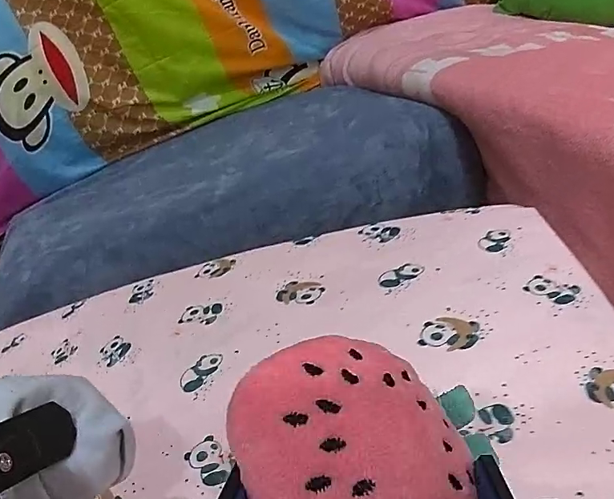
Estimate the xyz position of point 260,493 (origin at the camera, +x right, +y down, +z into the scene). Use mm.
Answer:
(-11, 50, 95)

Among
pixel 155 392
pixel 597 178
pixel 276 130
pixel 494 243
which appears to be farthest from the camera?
pixel 276 130

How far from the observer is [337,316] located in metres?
0.322

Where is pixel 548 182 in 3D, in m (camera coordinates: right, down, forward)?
(0.260, -0.083, 0.499)

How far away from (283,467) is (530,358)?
0.199 meters

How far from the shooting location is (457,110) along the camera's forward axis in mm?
635

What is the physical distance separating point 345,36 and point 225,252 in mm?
623

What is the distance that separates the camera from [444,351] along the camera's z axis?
27.1 centimetres

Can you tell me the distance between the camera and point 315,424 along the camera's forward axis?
0.324 ft

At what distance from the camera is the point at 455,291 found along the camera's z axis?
31.3cm

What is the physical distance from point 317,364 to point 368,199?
55.9 centimetres

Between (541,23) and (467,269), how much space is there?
758 millimetres

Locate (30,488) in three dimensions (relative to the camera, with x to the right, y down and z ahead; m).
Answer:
(-0.102, 0.078, 0.142)

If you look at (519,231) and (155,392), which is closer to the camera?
(155,392)

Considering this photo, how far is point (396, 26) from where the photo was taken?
3.124 feet

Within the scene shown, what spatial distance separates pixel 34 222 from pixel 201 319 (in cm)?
55.5

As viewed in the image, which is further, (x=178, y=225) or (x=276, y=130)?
(x=276, y=130)

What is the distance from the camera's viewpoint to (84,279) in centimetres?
55.8

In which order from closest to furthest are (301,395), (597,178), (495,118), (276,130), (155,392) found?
1. (301,395)
2. (155,392)
3. (597,178)
4. (495,118)
5. (276,130)

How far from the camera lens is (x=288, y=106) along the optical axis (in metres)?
0.916

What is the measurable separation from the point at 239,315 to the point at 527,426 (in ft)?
0.699

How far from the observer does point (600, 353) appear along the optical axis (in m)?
0.235

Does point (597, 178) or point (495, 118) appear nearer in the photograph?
point (597, 178)
